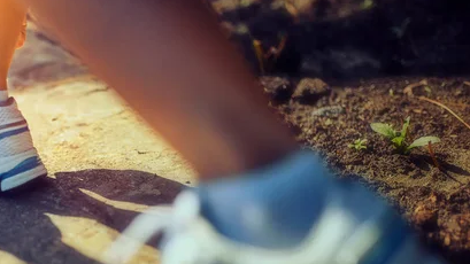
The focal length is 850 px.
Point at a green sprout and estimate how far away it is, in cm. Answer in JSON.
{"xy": [402, 137], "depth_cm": 107.1}
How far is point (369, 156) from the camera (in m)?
1.089
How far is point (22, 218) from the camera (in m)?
0.990
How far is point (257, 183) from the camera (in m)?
0.697
